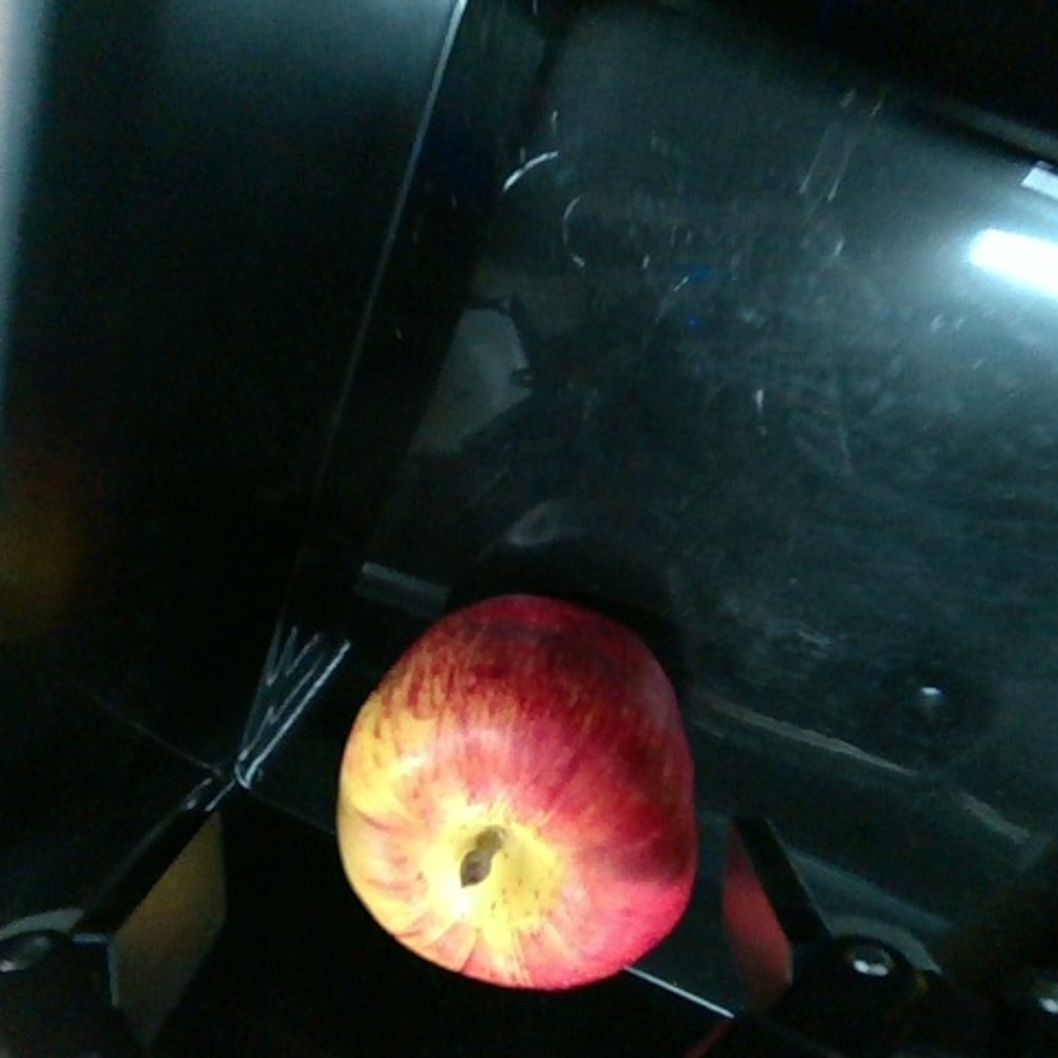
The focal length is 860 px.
The distance from the camera to the apple at (x=516, y=814) comes out to 5.7 inches.
To fit around the apple at (x=516, y=814), the fingers should spread 2.6 inches.
